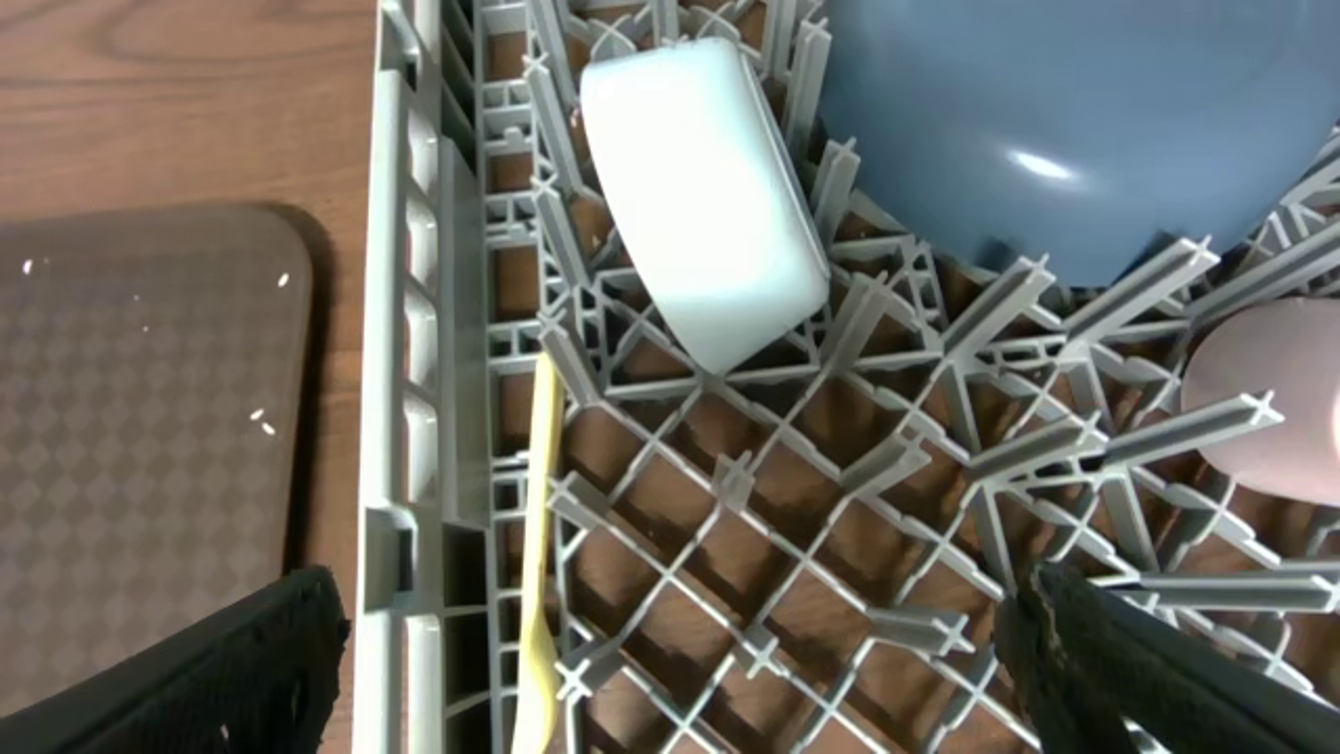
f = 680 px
what is distance of the pink cup to the camera
Measure in mm.
Looks like 240 mm.
Which is nearer in depth, the yellow spoon or the white bowl?
The white bowl is nearer the lens.
i wonder if the white bowl is wider than 85 mm
no
Not the pixel distance, the real one: how far is the yellow spoon at (541, 547) from the white bowl at (702, 200)? Measure in mm.
approx 143 mm
